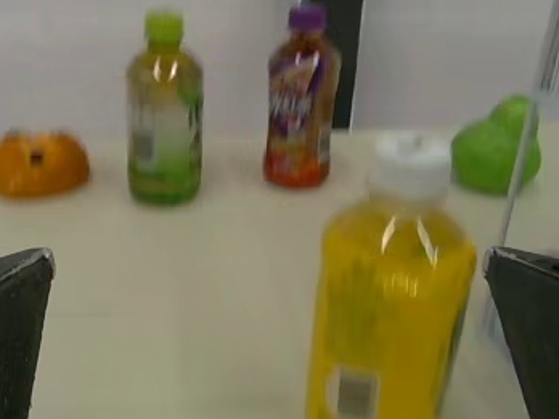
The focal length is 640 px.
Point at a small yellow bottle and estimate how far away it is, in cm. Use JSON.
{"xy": [387, 310], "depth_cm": 23.7}
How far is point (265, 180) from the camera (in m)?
0.578
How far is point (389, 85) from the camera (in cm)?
83.4
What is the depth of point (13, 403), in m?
0.081
